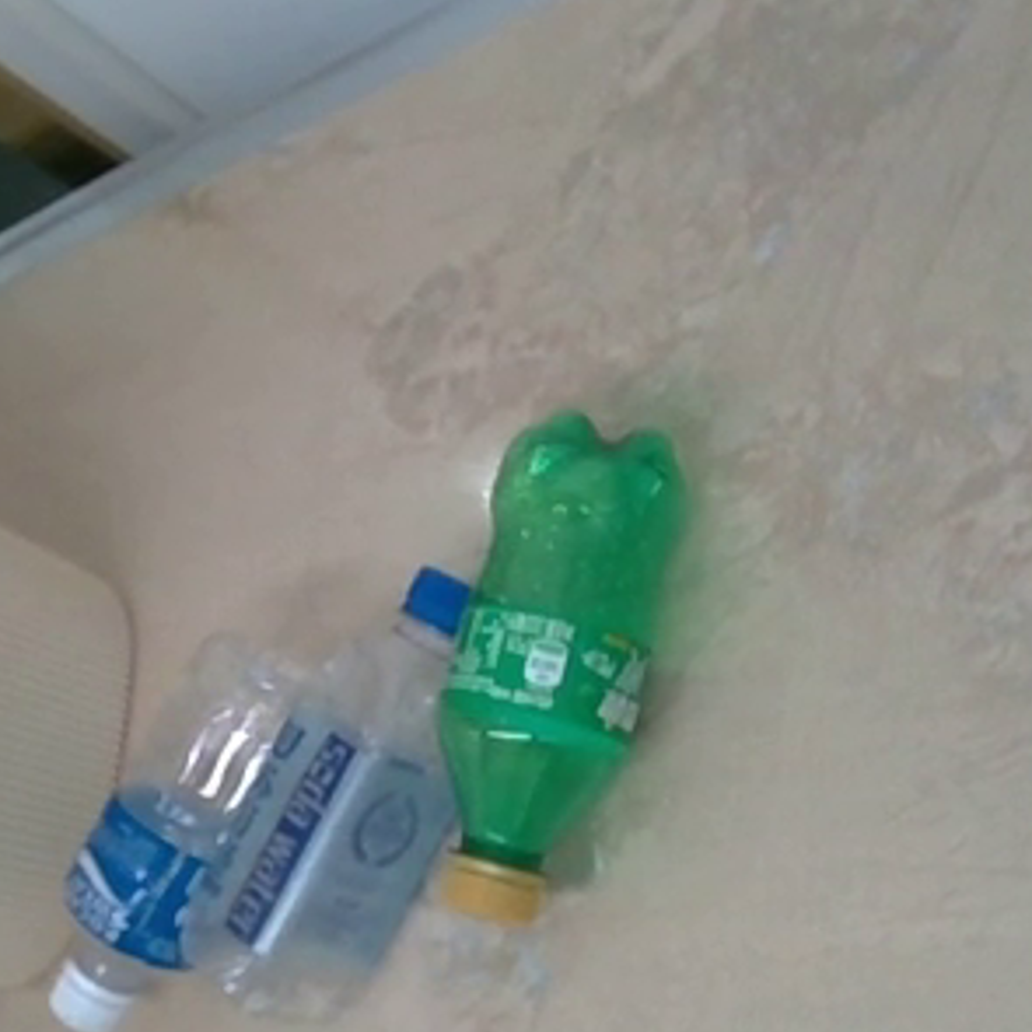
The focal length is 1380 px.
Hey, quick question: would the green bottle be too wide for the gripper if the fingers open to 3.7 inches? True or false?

False

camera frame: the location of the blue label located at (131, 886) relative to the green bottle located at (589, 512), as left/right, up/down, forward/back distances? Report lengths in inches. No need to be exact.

6 inches left / 5 inches down / 3 inches forward

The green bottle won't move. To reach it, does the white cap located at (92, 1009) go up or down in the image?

Up

